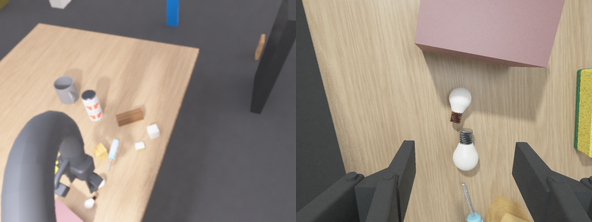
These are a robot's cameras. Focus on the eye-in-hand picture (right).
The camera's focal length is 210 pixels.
Q: Can you tell if the block located at (490, 30) is closer to the camera than point (562, 136)?
[a] No
[b] Yes
A: [b] Yes
Q: Can you tell if the bulb located at (466, 151) is closer to the camera than point (524, 40)?
[a] Yes
[b] No
A: [b] No
Q: Can you tell if point (514, 101) is closer to the camera than point (430, 2)?
[a] No
[b] Yes
A: [a] No
Q: Can you tell if point (504, 187) is closer to the camera than point (467, 146)?
[a] Yes
[b] No
A: [b] No
Q: What depth would a depth sensor at the camera report for point (449, 58)?
[a] 36.5 cm
[b] 25.7 cm
[c] 18.1 cm
A: [b] 25.7 cm
Q: Please determine how far apart the block located at (490, 30) and the bulb located at (466, 151) are.
[a] 14.2 cm
[b] 7.4 cm
A: [a] 14.2 cm
